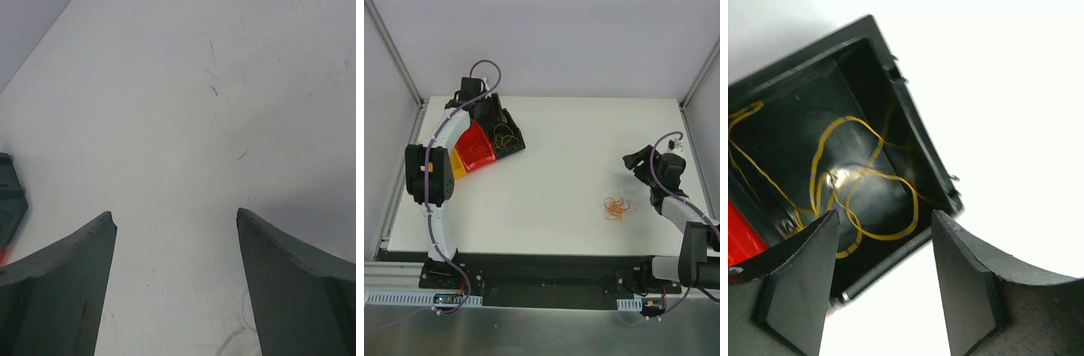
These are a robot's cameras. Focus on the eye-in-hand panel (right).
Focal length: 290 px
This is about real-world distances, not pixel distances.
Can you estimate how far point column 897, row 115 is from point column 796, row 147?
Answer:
88 mm.
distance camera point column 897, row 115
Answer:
196 mm.
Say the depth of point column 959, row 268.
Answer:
95 mm.
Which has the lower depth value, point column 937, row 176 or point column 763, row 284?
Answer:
Point column 763, row 284.
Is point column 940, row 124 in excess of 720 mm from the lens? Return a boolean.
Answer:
False
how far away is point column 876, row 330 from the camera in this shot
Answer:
294 mm.
